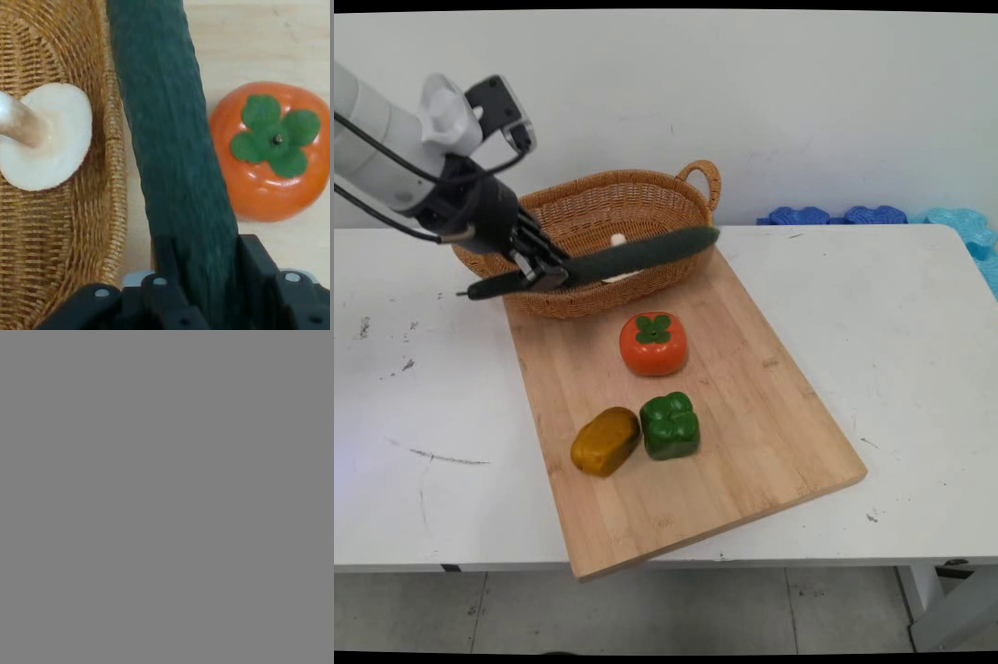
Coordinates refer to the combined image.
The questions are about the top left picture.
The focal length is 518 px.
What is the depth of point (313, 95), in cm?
31.2
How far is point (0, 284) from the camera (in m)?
0.36
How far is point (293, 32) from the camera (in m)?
0.38
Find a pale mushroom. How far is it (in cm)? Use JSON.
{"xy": [36, 133], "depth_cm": 32.5}
